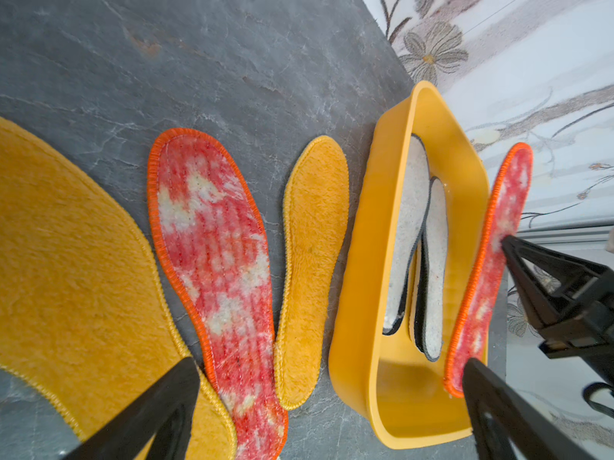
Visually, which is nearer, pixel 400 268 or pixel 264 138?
pixel 264 138

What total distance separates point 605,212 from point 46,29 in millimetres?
953

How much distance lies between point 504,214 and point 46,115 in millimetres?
337

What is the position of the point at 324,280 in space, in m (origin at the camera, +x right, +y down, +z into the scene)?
(0.018, 0.045, 0.244)

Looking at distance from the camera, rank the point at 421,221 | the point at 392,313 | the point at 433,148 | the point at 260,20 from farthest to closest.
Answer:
the point at 433,148 → the point at 421,221 → the point at 392,313 → the point at 260,20

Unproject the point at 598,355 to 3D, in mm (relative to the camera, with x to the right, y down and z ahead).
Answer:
(219, 89, 172)

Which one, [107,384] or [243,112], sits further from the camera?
[243,112]

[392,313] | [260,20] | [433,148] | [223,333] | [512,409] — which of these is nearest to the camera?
[512,409]

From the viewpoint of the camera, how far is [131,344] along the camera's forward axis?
15.6cm

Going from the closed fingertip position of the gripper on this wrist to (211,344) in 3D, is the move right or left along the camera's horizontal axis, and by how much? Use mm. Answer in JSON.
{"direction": "left", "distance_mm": 73}

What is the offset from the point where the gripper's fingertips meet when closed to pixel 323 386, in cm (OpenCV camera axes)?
(0.7, 9.0, 15.0)

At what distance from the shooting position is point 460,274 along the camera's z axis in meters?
0.38

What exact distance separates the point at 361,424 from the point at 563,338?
0.20 meters

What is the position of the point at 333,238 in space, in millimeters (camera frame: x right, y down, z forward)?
(28, 8, 258)

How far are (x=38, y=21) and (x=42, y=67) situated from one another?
23 millimetres

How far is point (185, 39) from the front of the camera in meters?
0.20

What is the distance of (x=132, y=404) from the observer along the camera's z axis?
7.4 centimetres

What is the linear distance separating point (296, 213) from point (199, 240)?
83 mm

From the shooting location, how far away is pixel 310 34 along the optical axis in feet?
0.89

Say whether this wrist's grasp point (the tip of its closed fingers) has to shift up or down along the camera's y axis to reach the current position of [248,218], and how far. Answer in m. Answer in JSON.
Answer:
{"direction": "up", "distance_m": 0.058}

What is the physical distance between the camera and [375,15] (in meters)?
0.37

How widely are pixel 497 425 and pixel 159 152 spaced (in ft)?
0.68

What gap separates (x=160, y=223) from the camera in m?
0.17

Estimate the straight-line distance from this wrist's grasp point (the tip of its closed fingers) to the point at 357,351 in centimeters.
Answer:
12.1

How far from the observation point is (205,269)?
0.18 meters

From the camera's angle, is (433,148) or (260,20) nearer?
(260,20)

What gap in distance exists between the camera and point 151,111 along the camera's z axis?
0.588 ft
